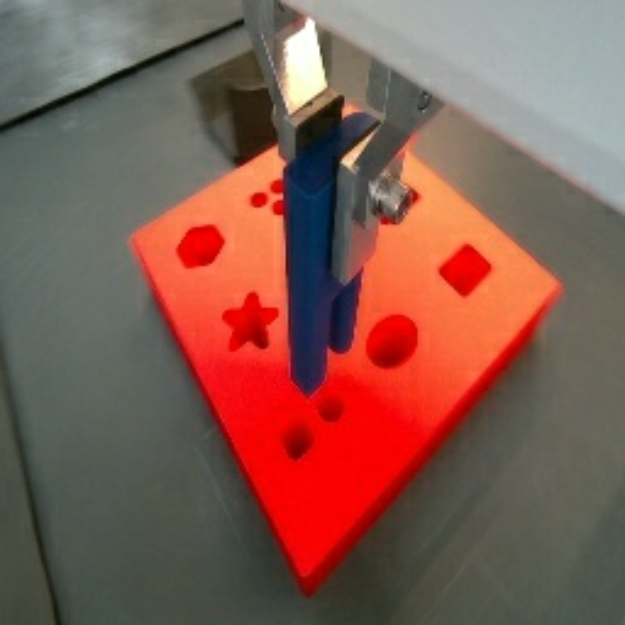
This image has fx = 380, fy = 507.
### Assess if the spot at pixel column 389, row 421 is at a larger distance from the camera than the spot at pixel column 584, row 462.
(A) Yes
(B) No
(B)

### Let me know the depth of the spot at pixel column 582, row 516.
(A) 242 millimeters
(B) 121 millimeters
(A)

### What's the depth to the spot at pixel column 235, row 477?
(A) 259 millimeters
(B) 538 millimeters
(A)

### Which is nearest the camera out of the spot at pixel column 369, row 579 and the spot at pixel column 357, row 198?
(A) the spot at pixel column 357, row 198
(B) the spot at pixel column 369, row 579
(A)

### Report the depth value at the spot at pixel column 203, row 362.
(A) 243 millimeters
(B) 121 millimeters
(A)

